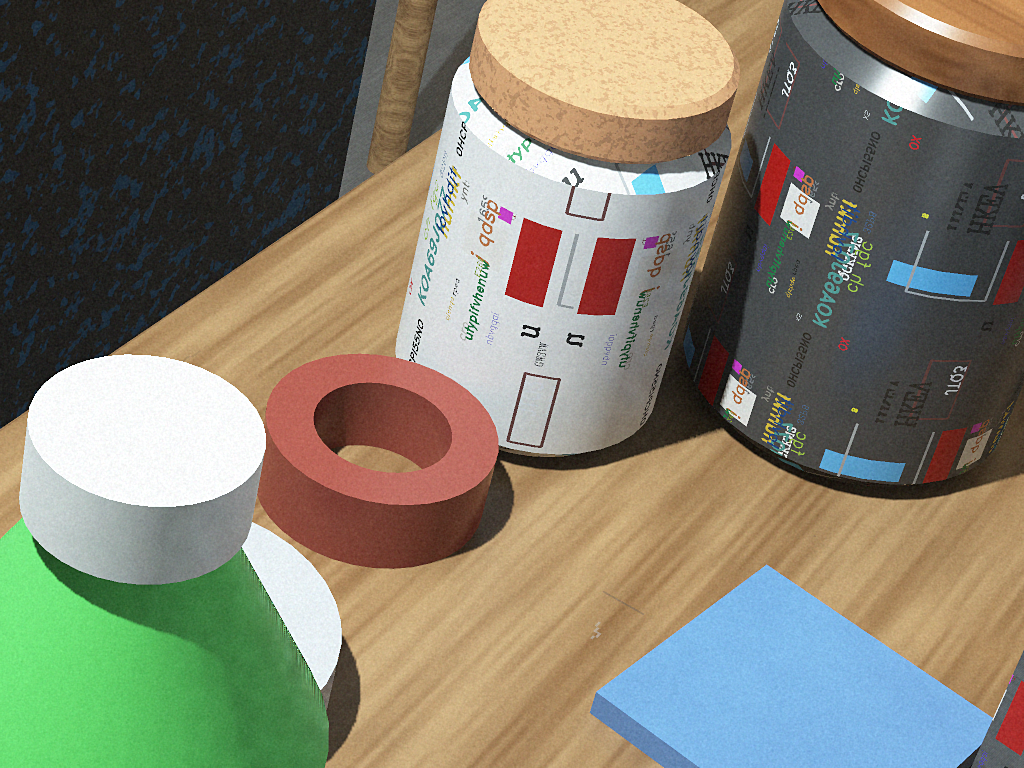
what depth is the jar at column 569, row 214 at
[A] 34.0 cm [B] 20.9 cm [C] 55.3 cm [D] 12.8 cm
[C]
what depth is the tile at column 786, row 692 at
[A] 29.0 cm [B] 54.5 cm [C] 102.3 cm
[B]
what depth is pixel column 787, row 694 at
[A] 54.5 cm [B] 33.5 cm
[A]
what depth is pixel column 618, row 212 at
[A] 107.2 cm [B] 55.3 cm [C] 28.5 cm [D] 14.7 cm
[B]
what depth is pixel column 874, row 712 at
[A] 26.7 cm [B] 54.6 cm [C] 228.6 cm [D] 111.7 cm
[B]
